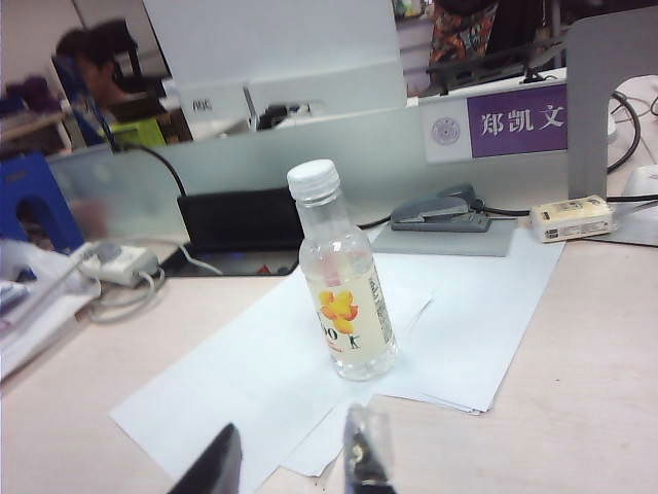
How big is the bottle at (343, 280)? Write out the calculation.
Actual size ≈ 20.2 cm
Opposite edges: (304, 163), (375, 375)
Apparent size = sqrt((375 - 304)^2 + (375 - 163)^2) = 224 px
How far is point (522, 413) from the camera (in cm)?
36.5
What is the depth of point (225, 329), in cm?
56.6
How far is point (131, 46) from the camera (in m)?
2.17
